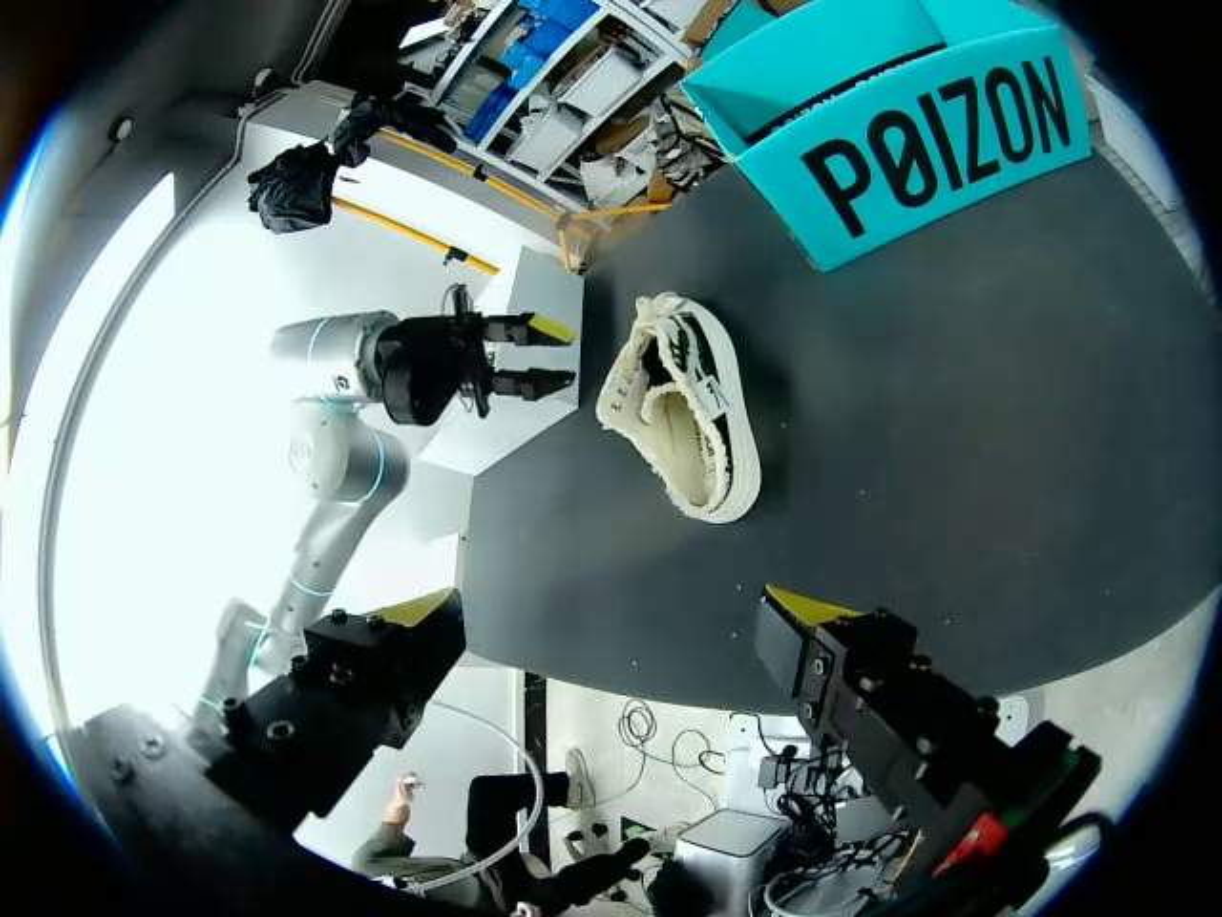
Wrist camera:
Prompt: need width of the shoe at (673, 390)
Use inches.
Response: 5.0

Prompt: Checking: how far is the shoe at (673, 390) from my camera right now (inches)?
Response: 13.2

